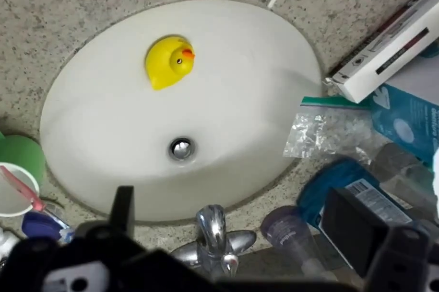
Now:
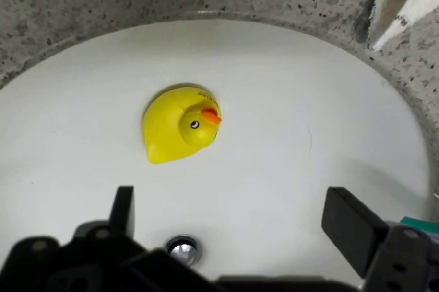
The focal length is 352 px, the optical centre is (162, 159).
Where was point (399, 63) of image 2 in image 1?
[287, 10]
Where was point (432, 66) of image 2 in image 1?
[305, 9]
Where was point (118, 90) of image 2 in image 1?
[135, 48]
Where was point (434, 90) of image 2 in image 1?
[309, 22]
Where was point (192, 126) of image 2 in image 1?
[177, 62]
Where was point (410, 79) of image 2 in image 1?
[294, 18]
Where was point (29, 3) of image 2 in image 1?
[83, 9]
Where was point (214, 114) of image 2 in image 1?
[190, 52]
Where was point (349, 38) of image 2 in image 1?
[257, 0]
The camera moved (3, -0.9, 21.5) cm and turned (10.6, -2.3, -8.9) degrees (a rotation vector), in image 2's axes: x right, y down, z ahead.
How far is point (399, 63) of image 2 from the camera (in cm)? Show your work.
Same point in image 1: (287, 10)
Lens distortion: small
With the camera's turn undone = (287, 10) rotated by (-10.6, 2.3, 8.9) degrees = (312, 101)
Shift in x = 312 − 399 = -87 px
Pixels from centre = 312 − 162 = 150 px
Depth = (focal length × move right − pixels from centre × move ahead) / shift = (352 × 3 − 150 × 21.5) / (-87) = (1056 − 3225) / (-87) = -2169 / (-87) = 24.9 cm
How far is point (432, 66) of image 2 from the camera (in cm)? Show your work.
Same point in image 1: (305, 9)
Lens distortion: small
With the camera's turn undone = (305, 9) rotated by (-10.6, 2.3, 8.9) degrees = (330, 102)
Shift in x = 330 − 432 = -102 px
Pixels from centre = 330 − 162 = 168 px
Depth = (focal length × move right − pixels from centre × move ahead) / shift = (352 × 3 − 168 × 21.5) / (-102) = (1056 − 3612) / (-102) = -2556 / (-102) = 25.1 cm
